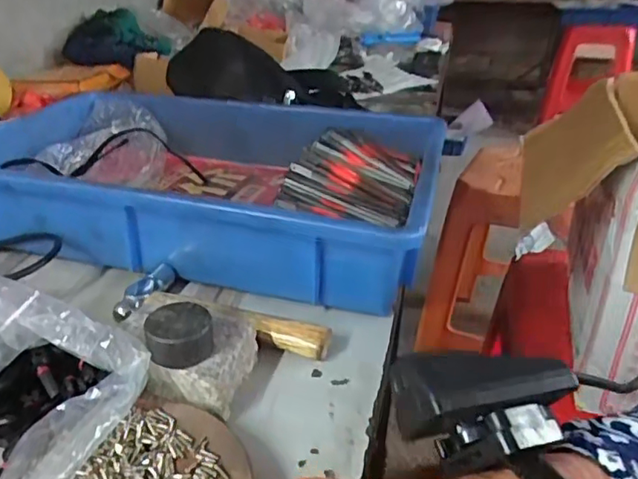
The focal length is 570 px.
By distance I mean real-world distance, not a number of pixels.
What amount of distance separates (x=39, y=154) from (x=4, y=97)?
0.17m

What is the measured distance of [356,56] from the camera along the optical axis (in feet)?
4.33

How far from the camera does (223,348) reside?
33.6 centimetres

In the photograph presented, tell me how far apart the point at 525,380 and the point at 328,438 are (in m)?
0.12

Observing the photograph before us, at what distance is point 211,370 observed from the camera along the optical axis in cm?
31.6

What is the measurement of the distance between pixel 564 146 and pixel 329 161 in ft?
0.92

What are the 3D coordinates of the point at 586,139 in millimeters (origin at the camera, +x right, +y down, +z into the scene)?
(277, -104, 619)

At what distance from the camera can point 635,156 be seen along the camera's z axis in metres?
0.44

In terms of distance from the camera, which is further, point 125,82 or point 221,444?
point 125,82

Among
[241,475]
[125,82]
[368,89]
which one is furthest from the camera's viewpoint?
[368,89]

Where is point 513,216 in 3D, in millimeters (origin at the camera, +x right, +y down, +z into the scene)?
(390, -47, 1189)

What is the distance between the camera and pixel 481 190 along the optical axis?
119.4 cm

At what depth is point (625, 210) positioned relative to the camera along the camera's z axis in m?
0.46

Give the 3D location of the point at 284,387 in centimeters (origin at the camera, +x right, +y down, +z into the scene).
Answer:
(-2.1, 9.0, 35.0)

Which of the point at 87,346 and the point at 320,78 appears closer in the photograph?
the point at 87,346

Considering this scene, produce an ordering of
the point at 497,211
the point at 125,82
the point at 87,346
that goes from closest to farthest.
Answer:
the point at 87,346 → the point at 125,82 → the point at 497,211

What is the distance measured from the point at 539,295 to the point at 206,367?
0.58 m

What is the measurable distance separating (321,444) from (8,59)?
2.651 ft

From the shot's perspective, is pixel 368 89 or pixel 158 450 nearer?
pixel 158 450

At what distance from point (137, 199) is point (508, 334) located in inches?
22.37

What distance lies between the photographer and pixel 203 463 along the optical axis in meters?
0.28

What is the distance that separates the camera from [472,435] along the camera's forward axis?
216 millimetres

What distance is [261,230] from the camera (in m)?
0.40
